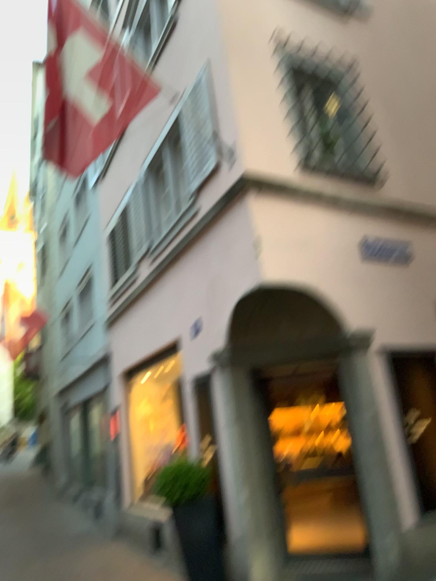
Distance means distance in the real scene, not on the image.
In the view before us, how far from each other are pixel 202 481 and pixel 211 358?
3.87 ft

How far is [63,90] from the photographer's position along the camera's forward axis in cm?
413

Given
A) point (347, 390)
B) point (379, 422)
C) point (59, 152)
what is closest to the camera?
point (59, 152)

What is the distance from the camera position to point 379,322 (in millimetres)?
4770

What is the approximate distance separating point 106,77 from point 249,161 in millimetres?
1523

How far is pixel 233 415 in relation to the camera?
4.68 meters

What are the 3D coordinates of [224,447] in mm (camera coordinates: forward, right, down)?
(4609, 74, 1539)

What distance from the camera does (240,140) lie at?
15.4 feet

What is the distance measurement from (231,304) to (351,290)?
1179 millimetres

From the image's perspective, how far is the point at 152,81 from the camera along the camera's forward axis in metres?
4.81

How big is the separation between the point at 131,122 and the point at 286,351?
2.63m

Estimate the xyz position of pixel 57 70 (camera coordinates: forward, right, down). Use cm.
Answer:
(420, -138, -185)

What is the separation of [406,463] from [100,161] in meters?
3.83

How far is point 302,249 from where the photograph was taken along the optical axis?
459 cm

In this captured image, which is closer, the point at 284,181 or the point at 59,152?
the point at 59,152

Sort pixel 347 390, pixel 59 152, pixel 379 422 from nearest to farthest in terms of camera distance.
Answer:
pixel 59 152, pixel 379 422, pixel 347 390

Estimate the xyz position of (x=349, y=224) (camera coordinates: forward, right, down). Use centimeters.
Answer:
(492, 134, -60)

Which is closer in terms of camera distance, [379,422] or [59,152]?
[59,152]

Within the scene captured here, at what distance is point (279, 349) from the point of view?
489cm

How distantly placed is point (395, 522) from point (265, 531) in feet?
3.82

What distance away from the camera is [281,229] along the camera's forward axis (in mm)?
4555

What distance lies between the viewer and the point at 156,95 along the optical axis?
15.4 ft
